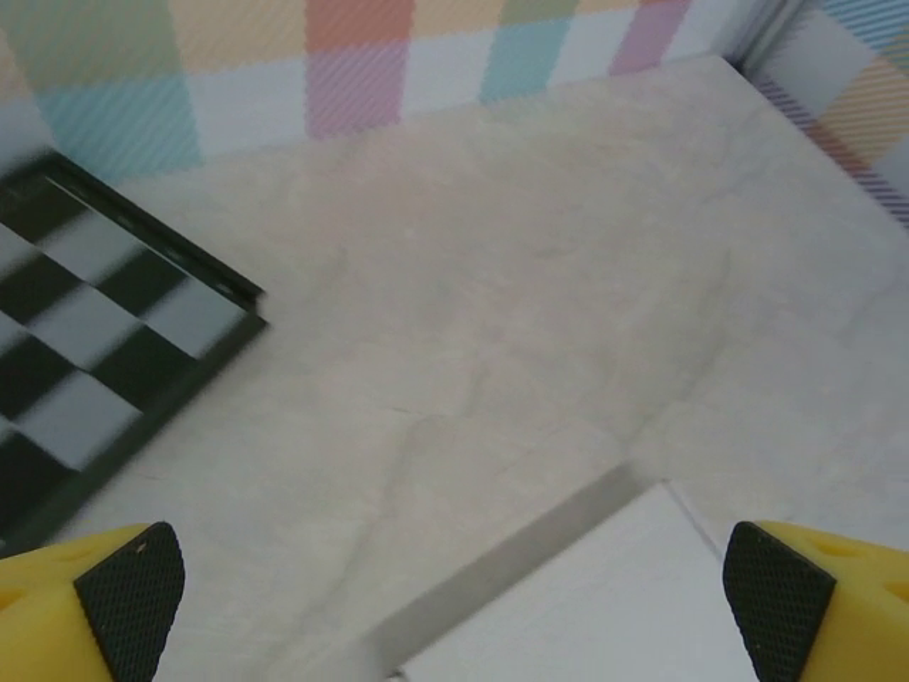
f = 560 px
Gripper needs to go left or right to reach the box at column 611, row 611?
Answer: right
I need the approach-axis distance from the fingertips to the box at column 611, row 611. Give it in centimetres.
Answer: approx. 15.7 centimetres
